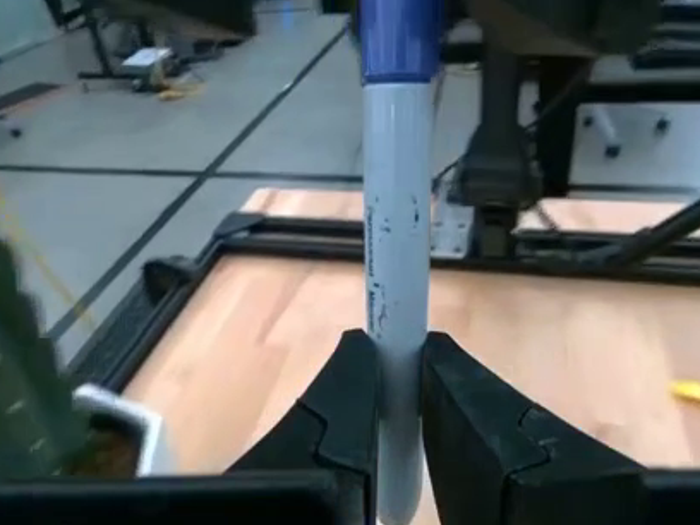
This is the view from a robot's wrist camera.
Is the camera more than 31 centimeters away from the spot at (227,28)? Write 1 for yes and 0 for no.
0

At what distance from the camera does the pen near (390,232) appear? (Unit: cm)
9.4 centimeters, roughly.

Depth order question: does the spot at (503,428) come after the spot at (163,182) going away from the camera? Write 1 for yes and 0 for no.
0

